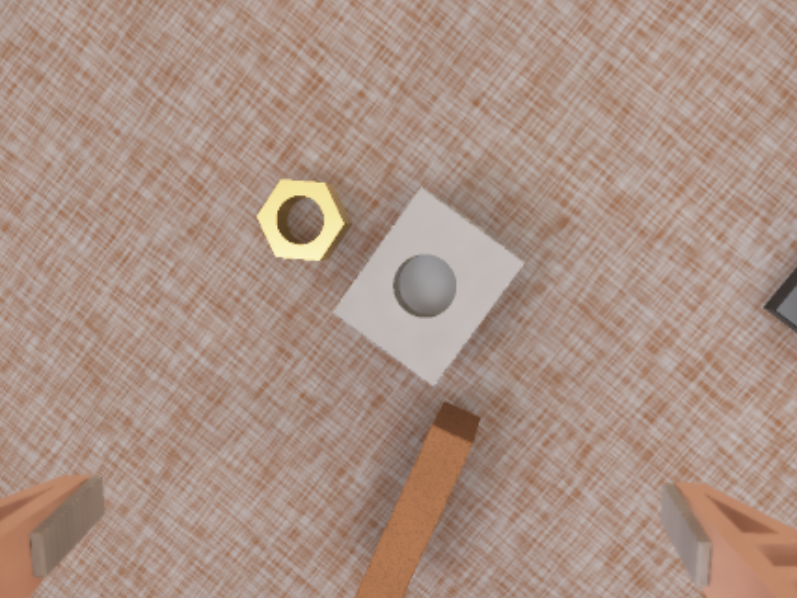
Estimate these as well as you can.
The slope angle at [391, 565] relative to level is 0 degrees.
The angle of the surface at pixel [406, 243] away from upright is 90 degrees.
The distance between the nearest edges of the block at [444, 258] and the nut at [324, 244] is 1.0in.
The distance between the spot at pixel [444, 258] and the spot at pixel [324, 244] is 3.0in.
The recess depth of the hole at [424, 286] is 0.7in.
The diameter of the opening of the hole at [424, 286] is 1.1in.
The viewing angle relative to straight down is 9 degrees.
